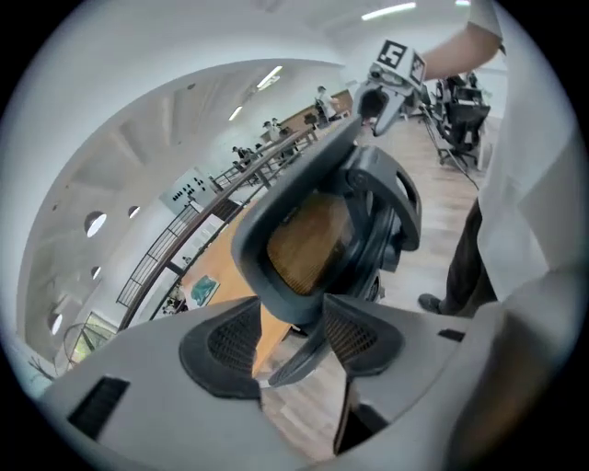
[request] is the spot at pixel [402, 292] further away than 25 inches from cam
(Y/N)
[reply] Y.
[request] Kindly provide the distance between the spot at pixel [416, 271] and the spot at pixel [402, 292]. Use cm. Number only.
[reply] 20.3
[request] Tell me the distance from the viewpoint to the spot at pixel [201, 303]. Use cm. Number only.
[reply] 56.9
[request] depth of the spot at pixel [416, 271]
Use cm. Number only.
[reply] 83.2
